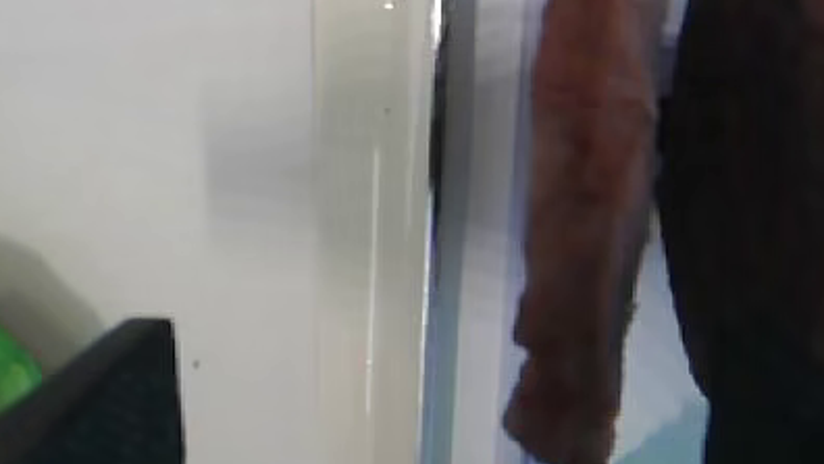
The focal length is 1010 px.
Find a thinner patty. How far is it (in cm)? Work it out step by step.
Location: (600, 188)
Edge pixels: (529, 179), (650, 189)
Apparent size = √((650 - 529)² + (189 - 179)²) = 121 px
True size ≈ 1.5 cm
Depth = focal length × true size / apparent size = 1010 × 1.5 / 121 = 12.5 cm
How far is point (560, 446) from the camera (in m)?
0.141
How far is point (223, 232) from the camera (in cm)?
21.5
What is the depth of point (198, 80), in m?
0.207
